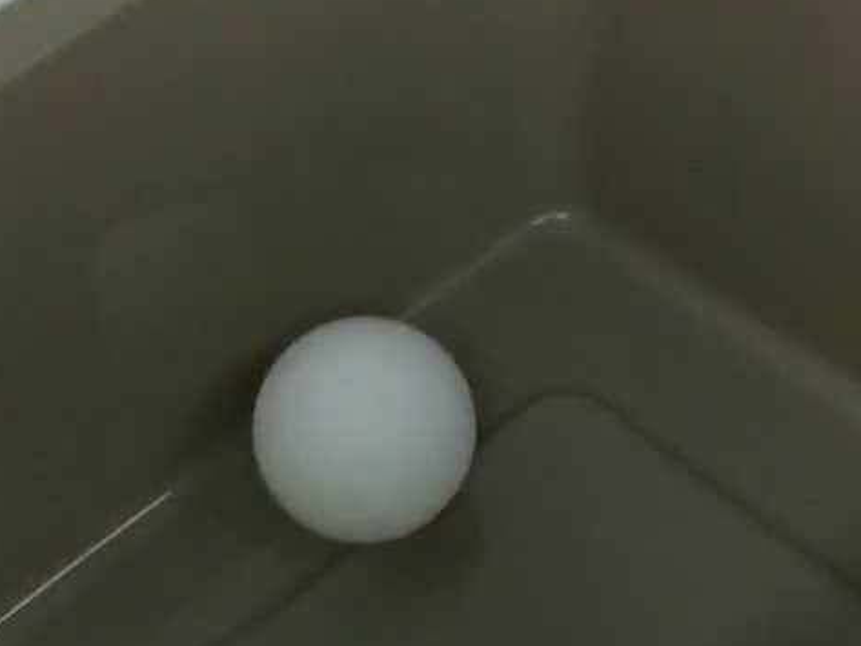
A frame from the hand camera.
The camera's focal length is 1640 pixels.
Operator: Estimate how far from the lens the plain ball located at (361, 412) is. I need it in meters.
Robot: around 0.283 m
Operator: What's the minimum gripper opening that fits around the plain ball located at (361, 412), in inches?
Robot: around 1.6 in
